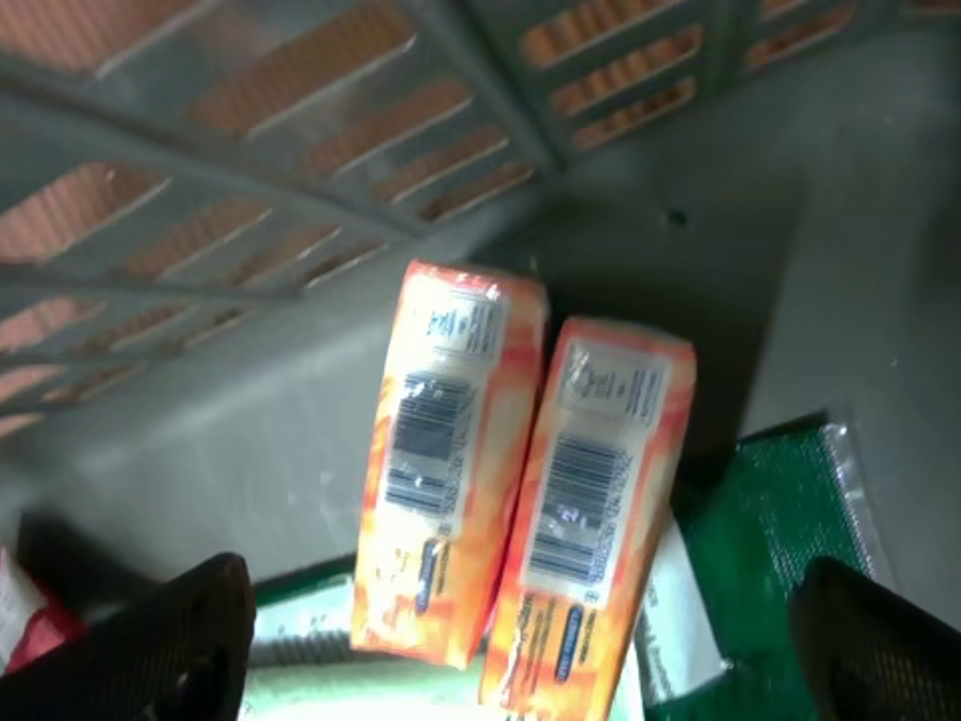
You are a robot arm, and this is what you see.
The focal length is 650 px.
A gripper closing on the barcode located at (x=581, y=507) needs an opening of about 0.5 in.
